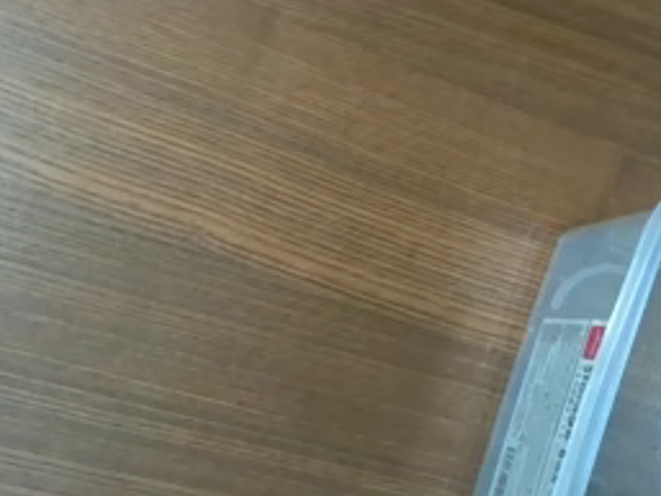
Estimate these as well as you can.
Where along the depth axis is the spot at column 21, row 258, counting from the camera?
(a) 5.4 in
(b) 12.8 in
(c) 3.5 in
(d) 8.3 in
(b)
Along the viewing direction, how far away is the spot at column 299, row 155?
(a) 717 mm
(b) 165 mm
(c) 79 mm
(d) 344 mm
(d)
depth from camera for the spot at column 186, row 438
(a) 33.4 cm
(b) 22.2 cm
(a)
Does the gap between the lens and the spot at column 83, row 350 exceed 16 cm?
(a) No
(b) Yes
(b)
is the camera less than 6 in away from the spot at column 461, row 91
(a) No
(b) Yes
(a)
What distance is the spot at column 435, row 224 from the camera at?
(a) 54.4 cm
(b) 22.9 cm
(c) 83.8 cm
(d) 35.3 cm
(d)
